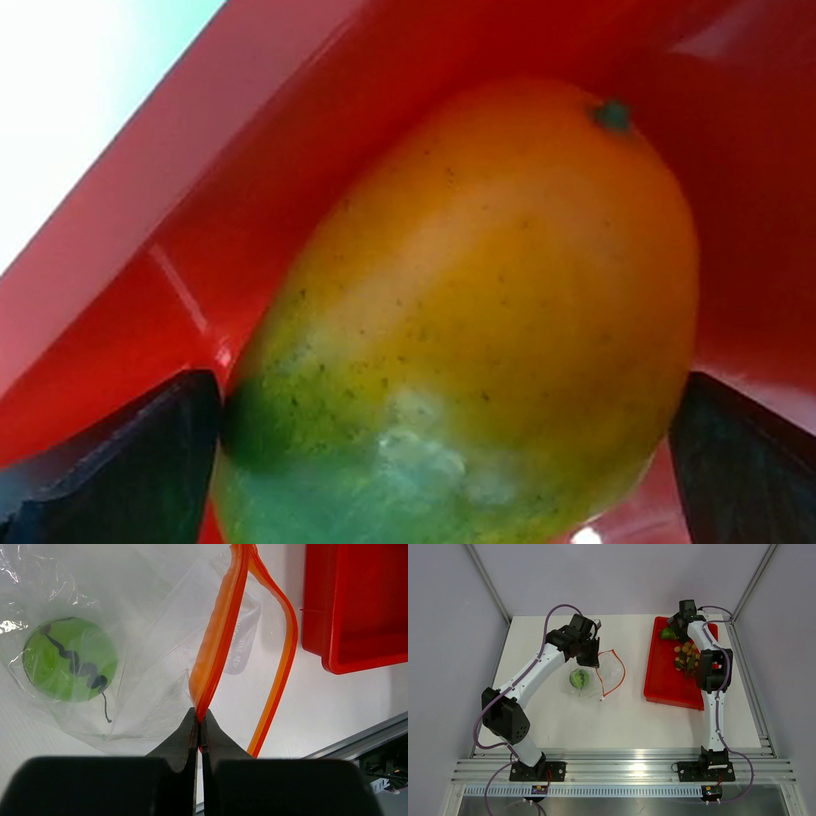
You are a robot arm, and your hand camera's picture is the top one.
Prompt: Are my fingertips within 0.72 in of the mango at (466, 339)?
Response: no

